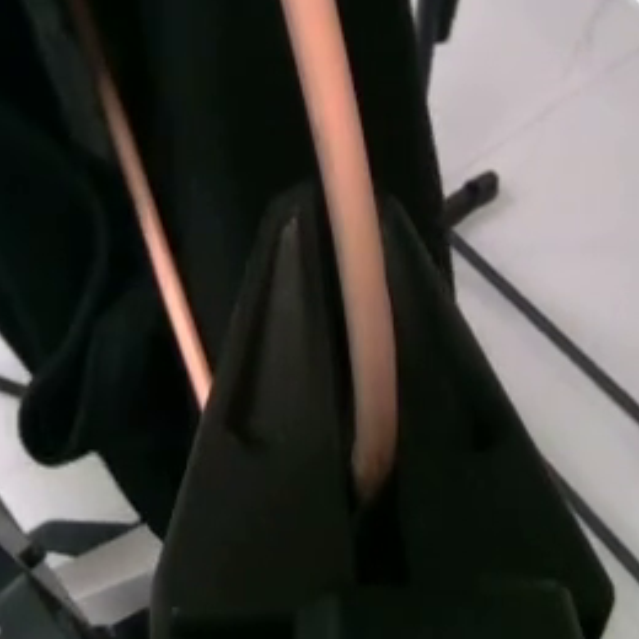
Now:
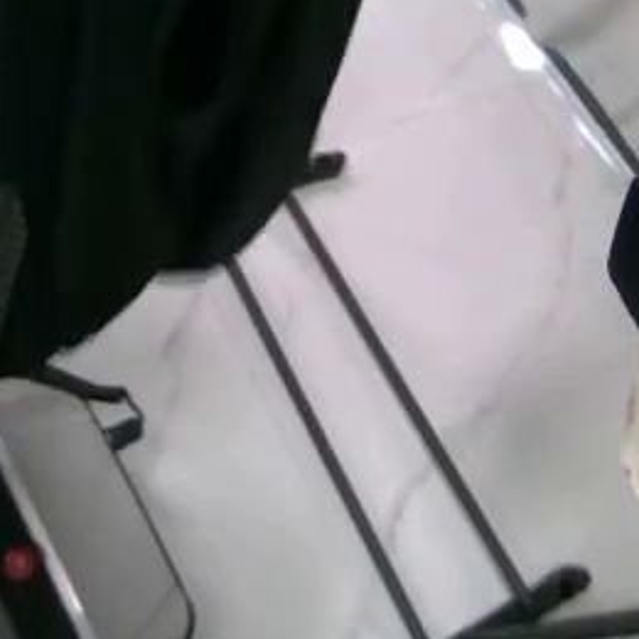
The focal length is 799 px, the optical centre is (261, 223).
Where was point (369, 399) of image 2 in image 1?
[598, 423]
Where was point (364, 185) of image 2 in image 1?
[526, 199]
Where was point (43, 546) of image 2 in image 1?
out of view
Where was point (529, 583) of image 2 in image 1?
out of view
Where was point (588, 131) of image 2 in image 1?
out of view
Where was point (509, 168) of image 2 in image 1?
out of view
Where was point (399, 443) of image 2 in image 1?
out of view
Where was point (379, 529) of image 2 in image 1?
out of view
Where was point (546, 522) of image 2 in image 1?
out of view
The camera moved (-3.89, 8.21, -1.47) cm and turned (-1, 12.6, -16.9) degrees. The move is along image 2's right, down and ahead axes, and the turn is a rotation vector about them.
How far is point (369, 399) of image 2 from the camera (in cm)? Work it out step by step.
Match in image 1: (598, 423)
Lens distortion: small
With the camera's turn undone = (598, 423) rotated by (1, -12.6, 16.9) degrees = (342, 457)
Parallax in y = 457 - 399 = 58 px
Pixels from centre = 457 - 223 = 234 px
Depth = (focal length * move down - pixels from centre * move ahead) / parallax = (799 * 8.21 - 234 * (-1.47)) / 58 = (6559.79 - (-343.98)) / 58 = 6903.77 / 58 = 119.0 cm
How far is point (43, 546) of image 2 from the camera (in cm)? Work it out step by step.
Match in image 1: out of view, so can't triangulate
Estimated depth: about 74.0 cm
